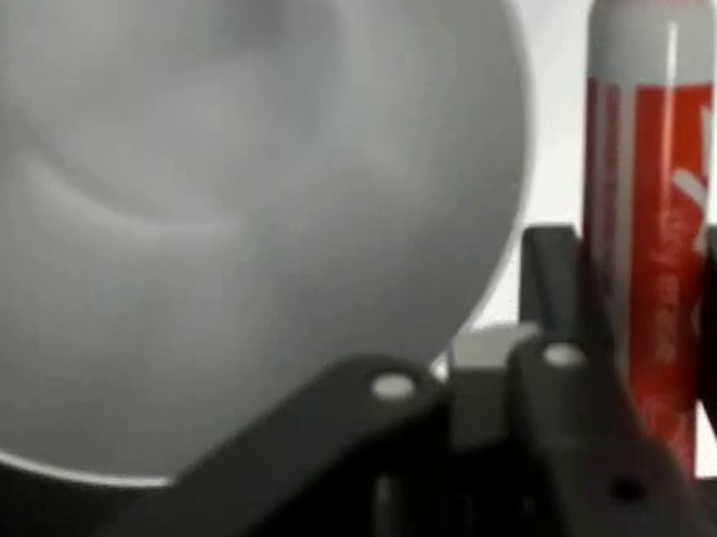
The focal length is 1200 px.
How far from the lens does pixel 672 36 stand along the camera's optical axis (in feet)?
0.472

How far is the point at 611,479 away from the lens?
9.9cm

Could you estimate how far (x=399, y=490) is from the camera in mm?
119

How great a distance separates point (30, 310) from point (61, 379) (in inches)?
0.80

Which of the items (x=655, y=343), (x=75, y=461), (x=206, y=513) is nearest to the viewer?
(x=206, y=513)

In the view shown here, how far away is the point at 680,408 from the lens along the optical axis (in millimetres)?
157

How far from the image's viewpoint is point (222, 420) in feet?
1.024

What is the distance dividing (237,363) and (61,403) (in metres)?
0.046

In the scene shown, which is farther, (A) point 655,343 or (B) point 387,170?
(B) point 387,170

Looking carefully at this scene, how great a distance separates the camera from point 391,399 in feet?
0.393

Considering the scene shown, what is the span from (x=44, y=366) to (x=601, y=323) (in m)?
0.204

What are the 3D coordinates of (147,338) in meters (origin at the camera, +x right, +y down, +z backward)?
(-0.056, 0.018, -0.328)

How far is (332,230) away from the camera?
1.080 feet

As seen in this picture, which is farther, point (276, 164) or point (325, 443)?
point (276, 164)

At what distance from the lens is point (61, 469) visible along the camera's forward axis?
0.961 feet

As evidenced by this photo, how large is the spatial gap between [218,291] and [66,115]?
0.063 meters

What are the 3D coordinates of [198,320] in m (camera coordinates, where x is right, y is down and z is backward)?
(-0.044, 0.014, -0.332)

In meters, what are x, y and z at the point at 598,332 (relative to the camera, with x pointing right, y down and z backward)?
(0.027, 0.007, -0.136)

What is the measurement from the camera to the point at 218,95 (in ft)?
1.059

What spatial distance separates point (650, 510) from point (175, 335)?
245 millimetres

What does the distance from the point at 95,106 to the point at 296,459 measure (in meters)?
0.230

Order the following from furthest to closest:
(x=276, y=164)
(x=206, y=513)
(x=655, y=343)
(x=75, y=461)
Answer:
1. (x=276, y=164)
2. (x=75, y=461)
3. (x=655, y=343)
4. (x=206, y=513)

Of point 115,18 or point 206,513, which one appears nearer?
point 206,513
